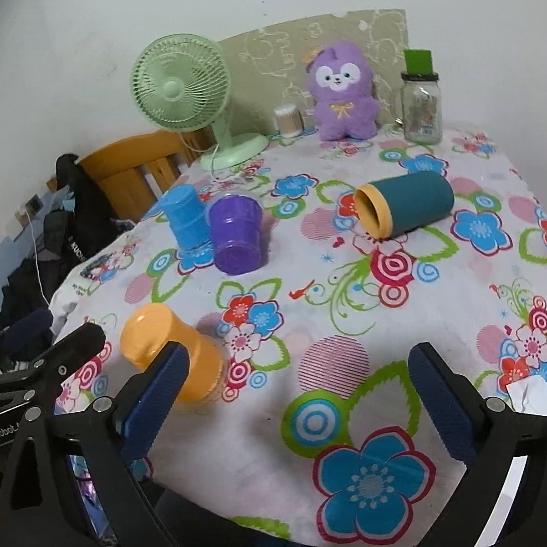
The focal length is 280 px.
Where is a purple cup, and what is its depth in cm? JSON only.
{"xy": [235, 215], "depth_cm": 30.3}
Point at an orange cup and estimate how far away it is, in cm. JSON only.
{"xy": [154, 325], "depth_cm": 18.6}
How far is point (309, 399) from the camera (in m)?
0.20
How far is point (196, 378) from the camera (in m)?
0.20
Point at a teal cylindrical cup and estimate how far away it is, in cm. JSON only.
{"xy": [392, 206], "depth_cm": 27.2}
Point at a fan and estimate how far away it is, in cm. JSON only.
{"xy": [180, 81], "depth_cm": 39.4}
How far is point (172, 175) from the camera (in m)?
0.78
